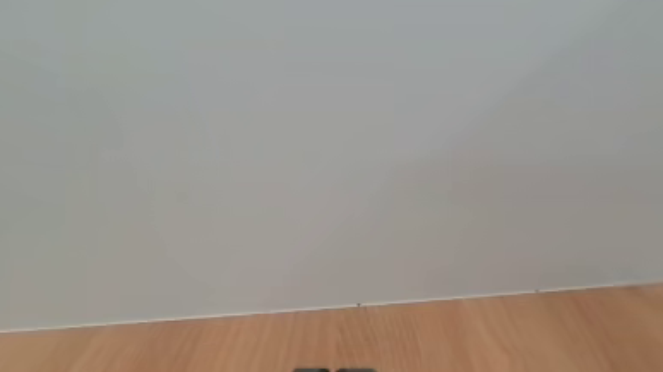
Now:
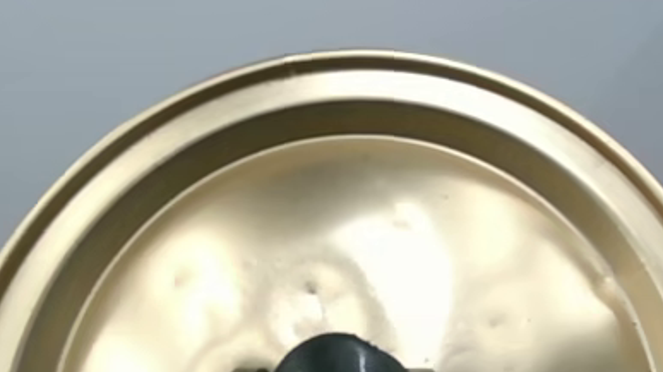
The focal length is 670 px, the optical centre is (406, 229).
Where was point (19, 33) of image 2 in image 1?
out of view
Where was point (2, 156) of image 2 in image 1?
out of view
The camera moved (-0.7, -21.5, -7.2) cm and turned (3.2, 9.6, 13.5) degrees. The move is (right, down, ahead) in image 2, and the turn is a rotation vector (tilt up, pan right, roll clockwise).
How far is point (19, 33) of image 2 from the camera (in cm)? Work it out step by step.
Same point in image 1: out of view, so can't triangulate
Depth by eye ≈ 35.5 cm
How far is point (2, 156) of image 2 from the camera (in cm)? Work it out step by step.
Same point in image 1: out of view, so can't triangulate
Depth by eye ≈ 37.6 cm
